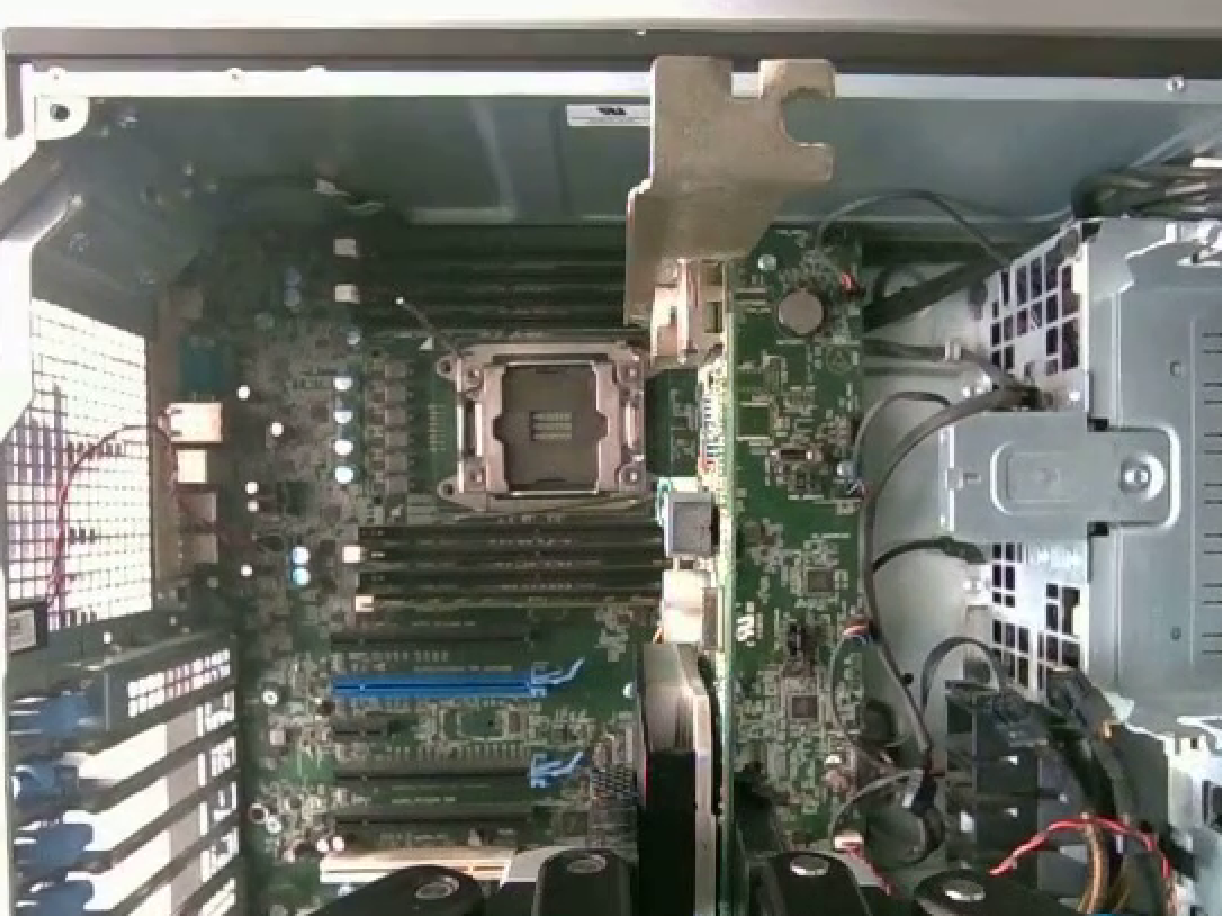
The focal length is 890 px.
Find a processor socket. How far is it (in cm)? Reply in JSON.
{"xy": [550, 410], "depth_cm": 40.1}
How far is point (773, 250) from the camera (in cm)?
40.5
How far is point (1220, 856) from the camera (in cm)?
32.1
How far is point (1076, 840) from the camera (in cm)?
33.2
